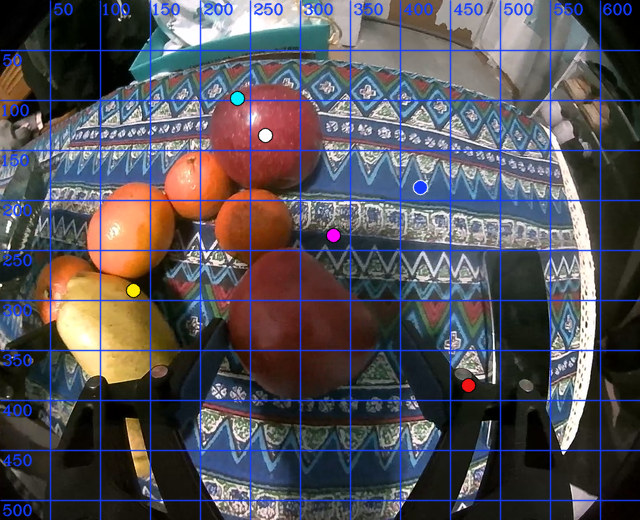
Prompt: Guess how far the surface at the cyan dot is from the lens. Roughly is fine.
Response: 0.11 metres

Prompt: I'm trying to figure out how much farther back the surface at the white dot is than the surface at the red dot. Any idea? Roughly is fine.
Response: 0.05 metres

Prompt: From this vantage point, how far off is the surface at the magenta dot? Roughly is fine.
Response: 0.17 metres

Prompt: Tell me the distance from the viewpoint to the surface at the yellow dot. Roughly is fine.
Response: 0.11 metres

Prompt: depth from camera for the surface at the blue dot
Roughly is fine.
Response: 0.17 metres

